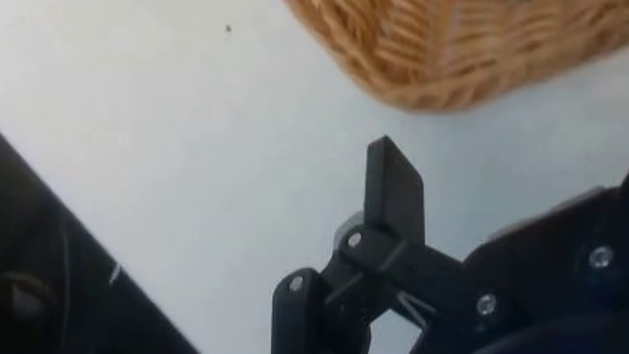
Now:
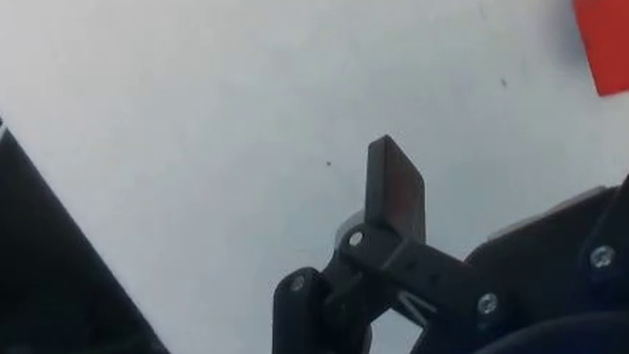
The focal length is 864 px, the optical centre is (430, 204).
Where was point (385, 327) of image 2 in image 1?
out of view
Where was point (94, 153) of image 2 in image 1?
[216, 301]
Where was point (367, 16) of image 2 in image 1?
[469, 169]
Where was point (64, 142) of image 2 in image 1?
[187, 292]
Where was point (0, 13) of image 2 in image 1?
[116, 185]
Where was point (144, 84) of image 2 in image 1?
[256, 241]
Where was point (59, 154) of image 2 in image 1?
[183, 303]
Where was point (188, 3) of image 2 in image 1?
[291, 167]
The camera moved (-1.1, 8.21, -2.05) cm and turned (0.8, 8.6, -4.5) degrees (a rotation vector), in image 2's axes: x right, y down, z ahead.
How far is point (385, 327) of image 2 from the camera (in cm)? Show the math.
In image 1: out of view, so can't triangulate
Depth by eye ~ 56.1 cm
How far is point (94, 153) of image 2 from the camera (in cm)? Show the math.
In image 1: (216, 301)
Lens distortion: small
Without the rotation = (216, 301) rotated by (-0.8, -8.6, 4.5) degrees = (64, 295)
Shift in y = 295 - 153 = 142 px
Pixels from centre = 295 - 204 = 91 px
Depth = (focal length * move down - pixels from centre * move ahead) / shift = (864 * 8.21 - 91 * (-2.05)) / 142 = (7093.44 - (-186.55)) / 142 = 7279.99 / 142 = 51.3 cm
